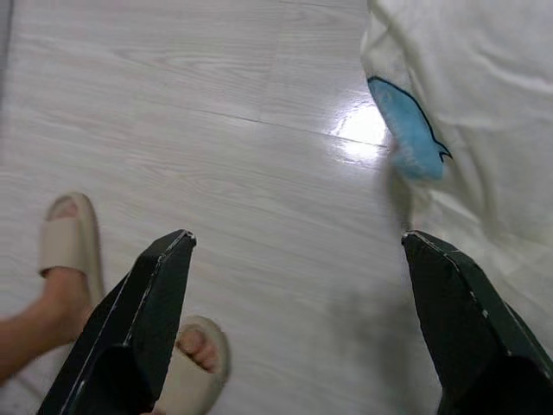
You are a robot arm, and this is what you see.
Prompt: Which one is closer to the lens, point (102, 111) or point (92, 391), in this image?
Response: point (92, 391)

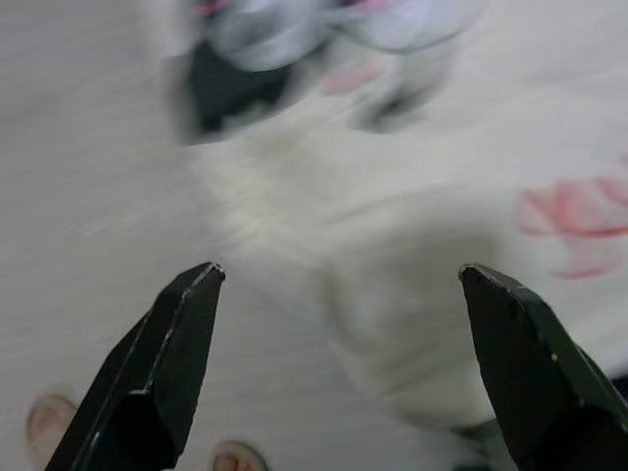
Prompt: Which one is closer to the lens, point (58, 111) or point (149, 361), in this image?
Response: point (149, 361)

